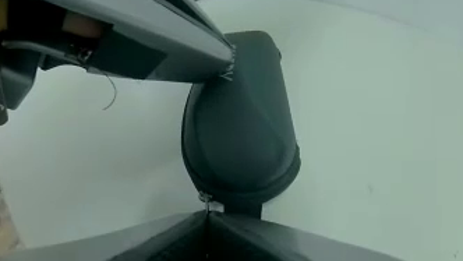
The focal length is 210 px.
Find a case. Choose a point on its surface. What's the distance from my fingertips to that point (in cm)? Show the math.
Where the fingertips would meet: pixel (200, 210), depth ≈ 10.7 cm
Case: pixel (240, 129), depth ≈ 10.7 cm
Forward = object depth - fingertip depth = 10.7 - 10.7 = 0.0 cm
Right of the fingertips ≈ 2.1 cm
Down from the fingertips ≈ -4.4 cm
Distance = √(forward² + right² + down²) = √(0.0² + 2.1² + (-4.4)²) = 4.9 cm
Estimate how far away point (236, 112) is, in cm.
11.1
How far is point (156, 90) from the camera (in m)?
0.23
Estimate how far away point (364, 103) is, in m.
0.18
